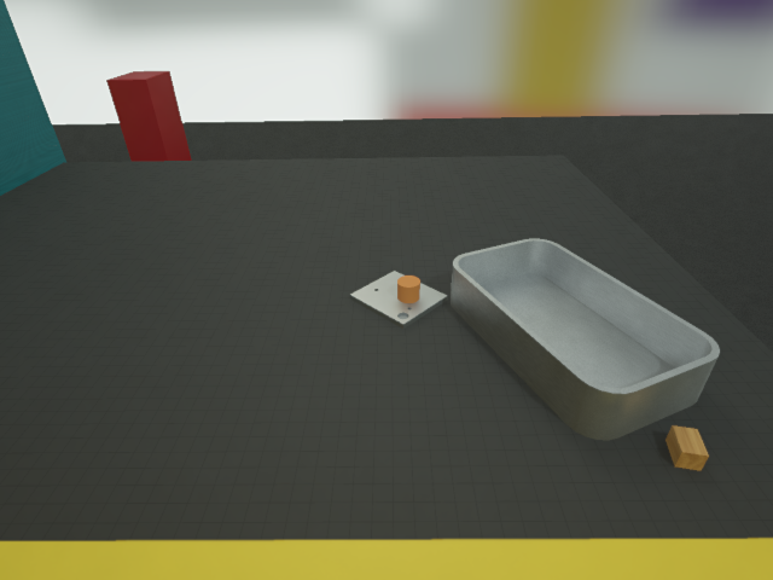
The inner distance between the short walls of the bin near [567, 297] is 11 in.
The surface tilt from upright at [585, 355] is 90 deg.
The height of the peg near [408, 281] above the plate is 1 in.
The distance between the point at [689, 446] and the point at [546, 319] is 9 in.
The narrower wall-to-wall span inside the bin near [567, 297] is 6 in.
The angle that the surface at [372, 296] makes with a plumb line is 89 deg.
